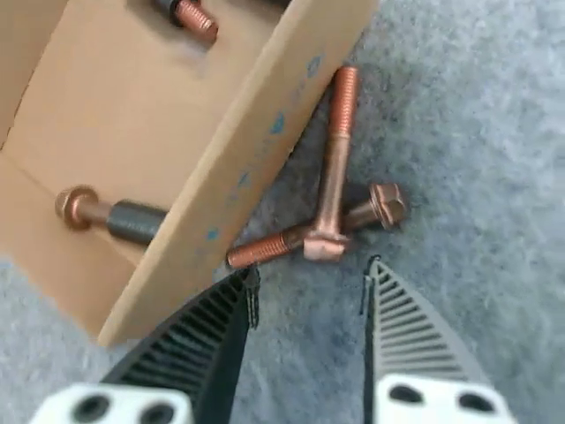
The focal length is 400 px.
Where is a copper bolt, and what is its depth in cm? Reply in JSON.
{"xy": [324, 242], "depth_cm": 13.3}
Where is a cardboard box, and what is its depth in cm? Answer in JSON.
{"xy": [110, 108], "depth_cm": 19.6}
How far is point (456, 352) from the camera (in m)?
0.088
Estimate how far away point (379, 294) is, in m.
0.110
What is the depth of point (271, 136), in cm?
14.1
